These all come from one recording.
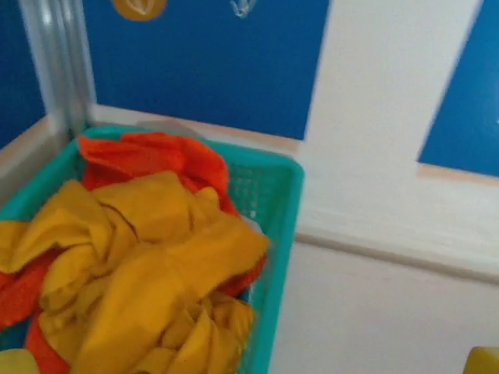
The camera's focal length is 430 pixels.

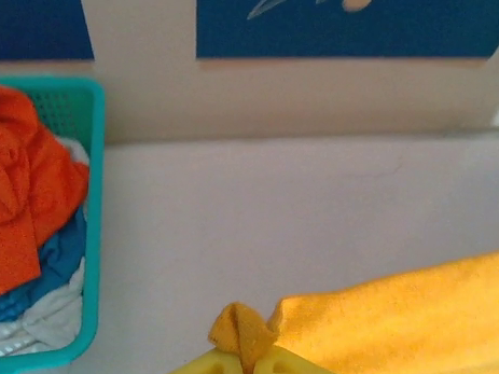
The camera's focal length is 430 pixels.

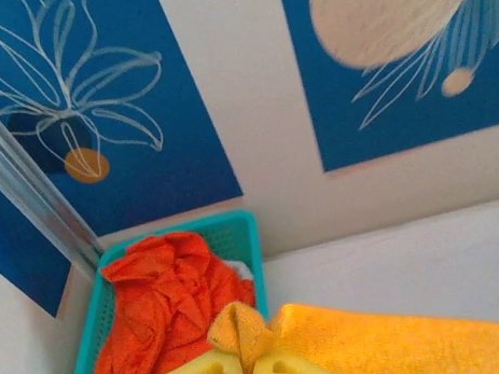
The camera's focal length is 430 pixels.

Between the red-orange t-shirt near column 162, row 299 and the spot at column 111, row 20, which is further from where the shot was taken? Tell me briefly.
It would be the red-orange t-shirt near column 162, row 299.
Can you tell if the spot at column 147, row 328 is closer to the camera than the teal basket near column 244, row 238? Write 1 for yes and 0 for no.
1
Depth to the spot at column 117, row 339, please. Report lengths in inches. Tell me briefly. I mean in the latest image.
It's 22.4 inches away.
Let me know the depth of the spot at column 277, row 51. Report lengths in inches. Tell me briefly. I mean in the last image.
19.7 inches, roughly.
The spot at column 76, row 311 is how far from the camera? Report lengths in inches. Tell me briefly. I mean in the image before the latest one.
It's 17.6 inches away.
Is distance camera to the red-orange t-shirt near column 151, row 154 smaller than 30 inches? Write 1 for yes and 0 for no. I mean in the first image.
1
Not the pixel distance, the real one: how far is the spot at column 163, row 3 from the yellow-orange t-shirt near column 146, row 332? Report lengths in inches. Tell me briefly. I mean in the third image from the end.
That's roughly 12.2 inches.
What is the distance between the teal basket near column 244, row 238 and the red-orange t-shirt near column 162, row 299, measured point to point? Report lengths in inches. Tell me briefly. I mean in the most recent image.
Approximately 6.1 inches.
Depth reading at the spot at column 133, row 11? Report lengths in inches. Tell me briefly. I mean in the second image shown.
18.8 inches or so.
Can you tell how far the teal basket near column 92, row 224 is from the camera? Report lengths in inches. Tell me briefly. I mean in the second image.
About 16.4 inches from the camera.
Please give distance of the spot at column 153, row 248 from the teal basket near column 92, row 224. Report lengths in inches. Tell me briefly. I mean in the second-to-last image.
I'd say 4.7 inches.
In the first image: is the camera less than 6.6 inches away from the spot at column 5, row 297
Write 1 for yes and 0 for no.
0
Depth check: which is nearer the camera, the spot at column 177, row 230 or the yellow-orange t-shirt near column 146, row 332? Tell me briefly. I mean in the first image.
The yellow-orange t-shirt near column 146, row 332 is the nearer one.
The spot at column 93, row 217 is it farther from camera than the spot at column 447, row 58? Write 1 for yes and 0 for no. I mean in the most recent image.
1
